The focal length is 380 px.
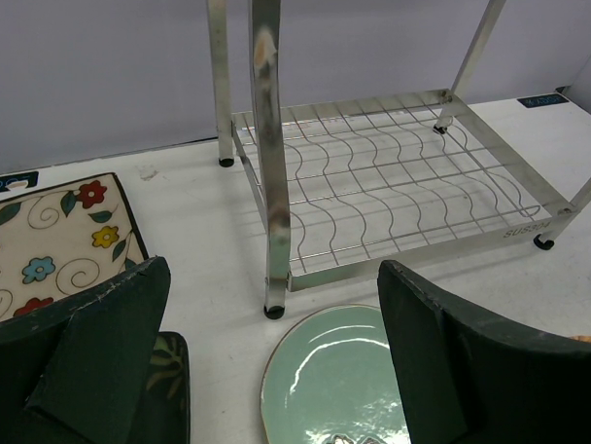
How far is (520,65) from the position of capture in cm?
74.7

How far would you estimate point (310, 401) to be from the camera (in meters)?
0.364

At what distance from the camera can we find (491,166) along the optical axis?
2.050 ft

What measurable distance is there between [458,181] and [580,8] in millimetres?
419

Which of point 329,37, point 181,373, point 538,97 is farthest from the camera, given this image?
point 538,97

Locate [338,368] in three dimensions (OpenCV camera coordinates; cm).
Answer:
(4.4, 14.9, 38.8)

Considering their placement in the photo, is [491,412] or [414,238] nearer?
[491,412]

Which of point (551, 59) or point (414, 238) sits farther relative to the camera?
point (551, 59)

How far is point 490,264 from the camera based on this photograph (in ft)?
1.623

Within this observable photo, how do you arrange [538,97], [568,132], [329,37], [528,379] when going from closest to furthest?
[528,379], [329,37], [568,132], [538,97]

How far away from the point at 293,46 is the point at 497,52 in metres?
0.395

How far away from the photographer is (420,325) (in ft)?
0.334

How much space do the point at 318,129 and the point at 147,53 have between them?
29.1cm

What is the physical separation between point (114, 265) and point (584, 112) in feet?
2.907

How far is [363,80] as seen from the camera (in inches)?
26.27

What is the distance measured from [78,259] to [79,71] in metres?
0.251

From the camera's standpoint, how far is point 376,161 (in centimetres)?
61.5

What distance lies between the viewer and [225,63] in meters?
0.463

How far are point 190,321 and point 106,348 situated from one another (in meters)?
0.328

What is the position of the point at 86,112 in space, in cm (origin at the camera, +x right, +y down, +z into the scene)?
(-30.2, -15.7, 53.8)

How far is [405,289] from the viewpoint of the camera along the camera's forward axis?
0.375 ft

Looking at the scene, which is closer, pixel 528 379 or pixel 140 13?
pixel 528 379

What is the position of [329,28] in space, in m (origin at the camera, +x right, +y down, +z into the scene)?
(0.051, -0.293, 0.580)
